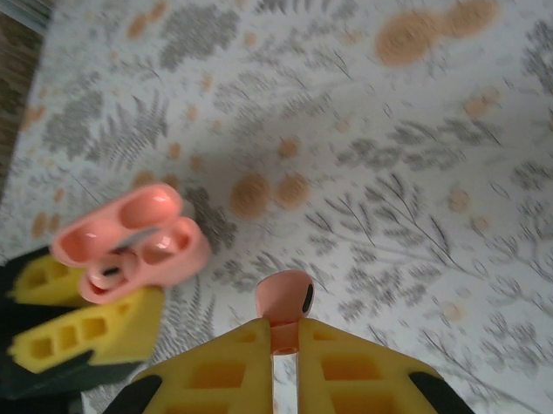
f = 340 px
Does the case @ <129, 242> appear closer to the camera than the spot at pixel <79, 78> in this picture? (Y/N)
Y.
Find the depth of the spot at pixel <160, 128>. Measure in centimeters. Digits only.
37.9
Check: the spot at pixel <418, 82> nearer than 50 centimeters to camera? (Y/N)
Y.
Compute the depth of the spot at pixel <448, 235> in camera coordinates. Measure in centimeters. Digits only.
20.8
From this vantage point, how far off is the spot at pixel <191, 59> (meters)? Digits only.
0.378
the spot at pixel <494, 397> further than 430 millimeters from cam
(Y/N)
N.
